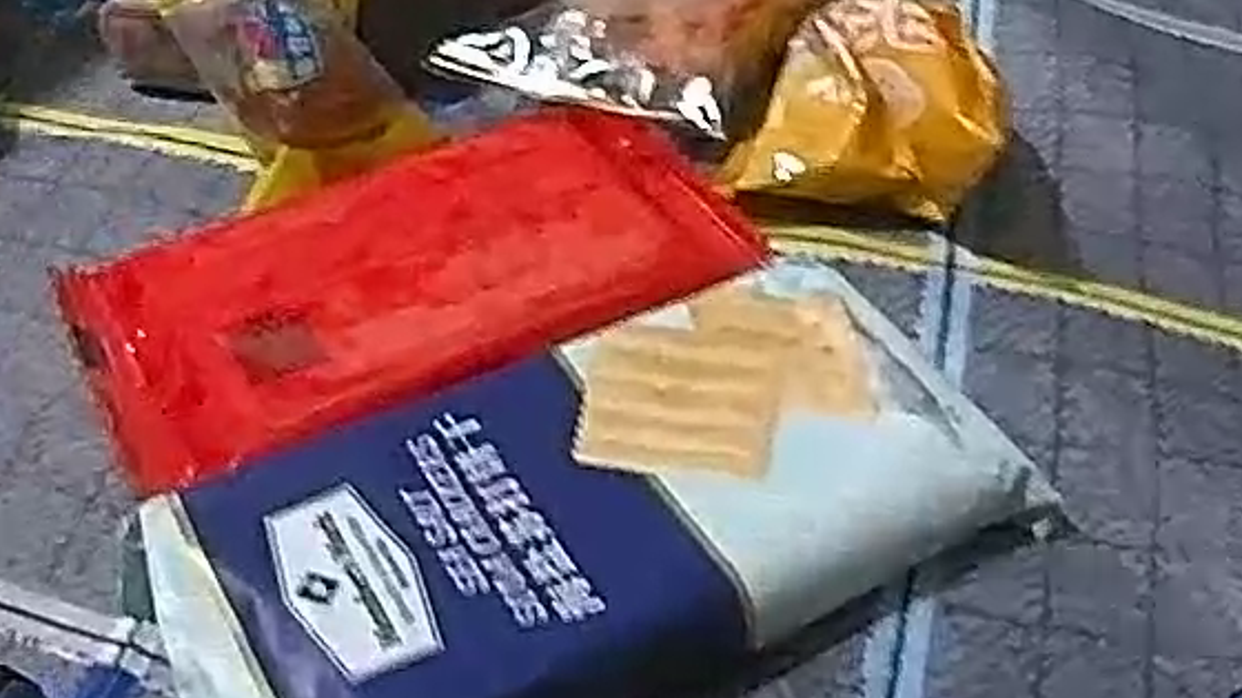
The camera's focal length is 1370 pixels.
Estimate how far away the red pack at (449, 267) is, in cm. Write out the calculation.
Actual span: about 11.0 cm
Opposite edges: (89, 392), (706, 179)
Apparent span = sqrt((706 - 89)^2 + (392 - 179)^2) = 653 px
Distance from the camera = focal length * actual span / apparent span = 1370 * 11.0 / 653 = 23.1 cm
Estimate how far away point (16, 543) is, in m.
0.19
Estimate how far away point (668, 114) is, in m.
0.25
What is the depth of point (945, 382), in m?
0.20
